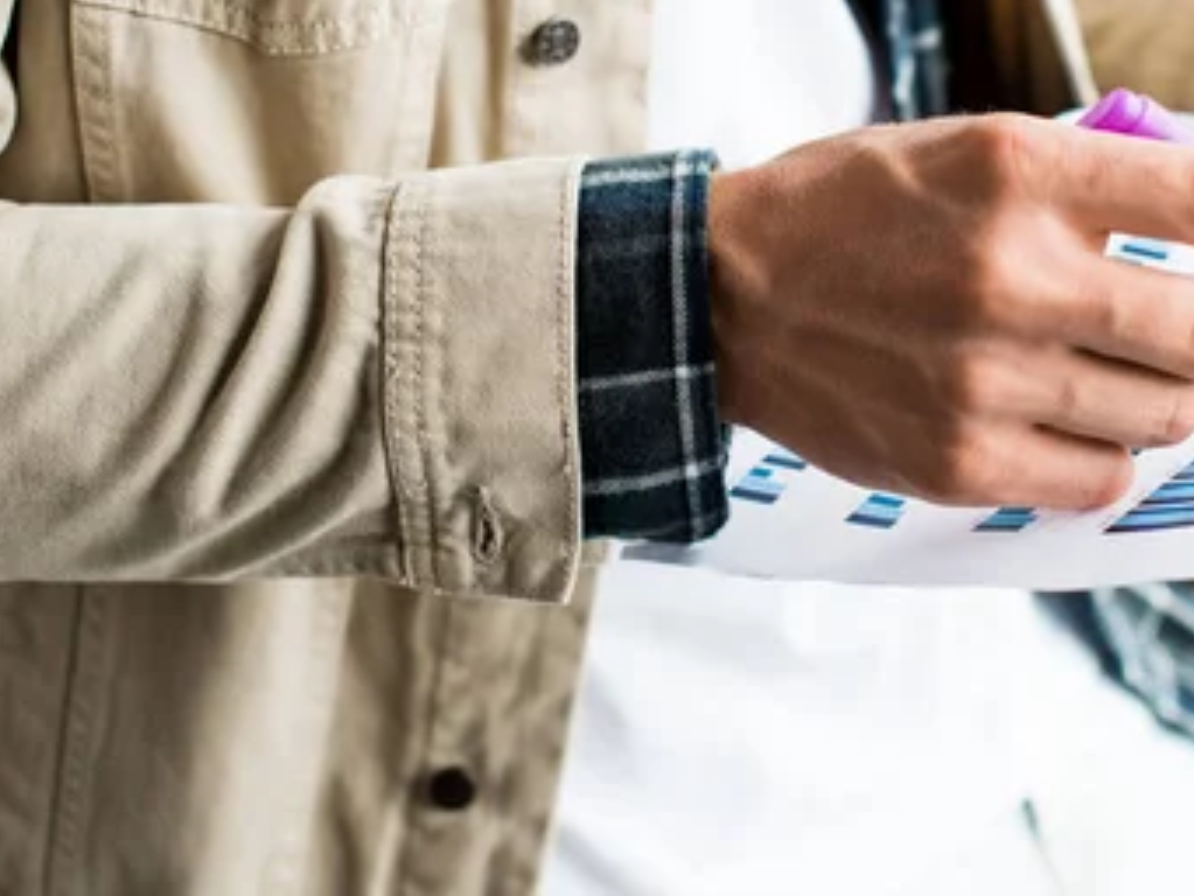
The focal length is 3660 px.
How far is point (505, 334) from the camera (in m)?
0.85
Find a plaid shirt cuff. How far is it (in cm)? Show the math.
Location: (649, 351)
Opposite edges: (642, 159), (653, 540)
Span in pixels = √((653 − 642)² + (540 − 159)²) = 381 px
True span ≈ 8.9 cm
Distance from the camera = focal length × true span ÷ span in pixels = 3660 × 8.9 ÷ 381 = 85.5 cm
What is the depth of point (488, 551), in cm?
86.4
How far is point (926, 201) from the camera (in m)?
0.82
